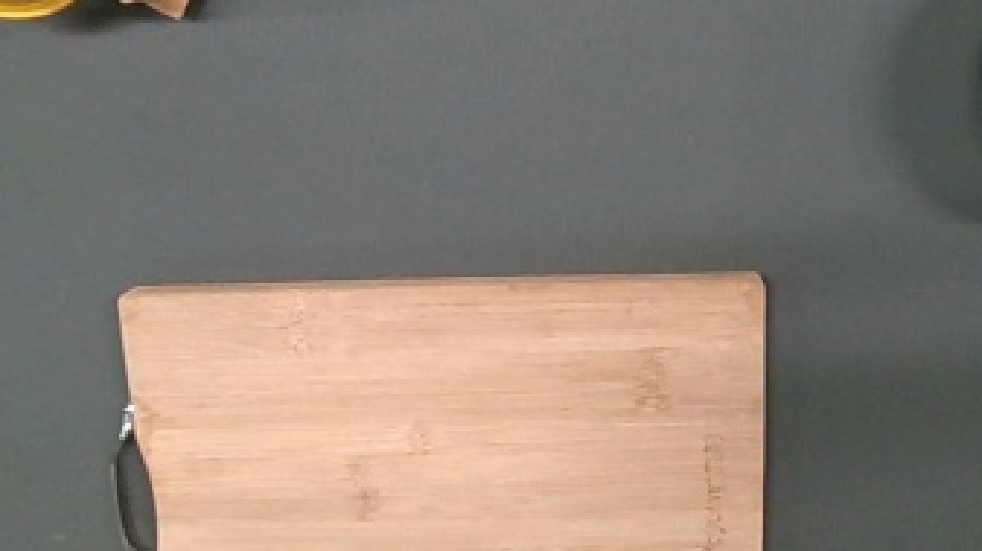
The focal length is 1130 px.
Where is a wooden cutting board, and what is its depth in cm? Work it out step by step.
Pixel: (441, 485)
Edge pixels: (156, 493), (762, 481)
Apparent span = √((762 − 156)² + (493 − 481)²) = 606 px
Physical span ≈ 32.4 cm
Distance from the camera = focal length × physical span ÷ apparent span = 1130 × 32.4 ÷ 606 = 60.4 cm
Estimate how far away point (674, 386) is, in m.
0.587
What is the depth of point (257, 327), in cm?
57.9
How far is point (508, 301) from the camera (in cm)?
57.6
